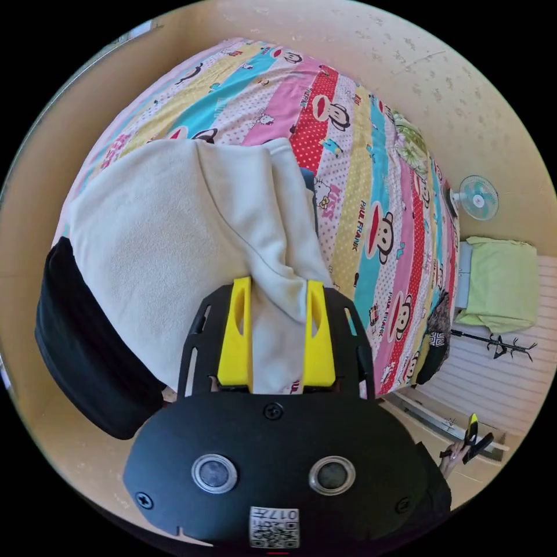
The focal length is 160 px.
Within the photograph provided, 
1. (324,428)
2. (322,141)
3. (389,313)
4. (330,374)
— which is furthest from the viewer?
(389,313)

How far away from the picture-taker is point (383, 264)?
0.477 meters

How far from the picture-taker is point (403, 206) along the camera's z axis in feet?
1.688

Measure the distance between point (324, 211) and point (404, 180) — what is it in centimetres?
55.7

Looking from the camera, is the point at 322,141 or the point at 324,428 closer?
the point at 324,428

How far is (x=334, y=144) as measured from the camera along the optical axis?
0.370 m

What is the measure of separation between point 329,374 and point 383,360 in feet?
2.042

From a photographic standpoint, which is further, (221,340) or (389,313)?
(389,313)

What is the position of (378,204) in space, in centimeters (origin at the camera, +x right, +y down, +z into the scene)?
(31.7, -26.0, 44.4)

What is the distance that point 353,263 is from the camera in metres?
0.423

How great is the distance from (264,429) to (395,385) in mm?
844

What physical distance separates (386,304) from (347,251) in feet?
0.841

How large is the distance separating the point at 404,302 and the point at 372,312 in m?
0.207

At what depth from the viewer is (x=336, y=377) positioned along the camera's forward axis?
0.206 feet

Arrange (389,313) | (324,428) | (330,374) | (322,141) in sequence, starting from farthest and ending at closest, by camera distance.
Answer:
(389,313) > (322,141) > (330,374) > (324,428)

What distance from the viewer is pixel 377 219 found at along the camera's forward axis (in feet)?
1.462

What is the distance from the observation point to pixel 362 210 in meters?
0.422

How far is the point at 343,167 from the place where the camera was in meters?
0.389

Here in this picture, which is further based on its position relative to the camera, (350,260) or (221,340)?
(350,260)

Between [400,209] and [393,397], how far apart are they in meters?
2.212

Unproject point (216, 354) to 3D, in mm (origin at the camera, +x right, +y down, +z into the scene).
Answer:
(-30, 33, 70)

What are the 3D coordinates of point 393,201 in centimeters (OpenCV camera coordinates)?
(41.8, -31.0, 48.1)

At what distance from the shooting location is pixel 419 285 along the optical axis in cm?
56.7
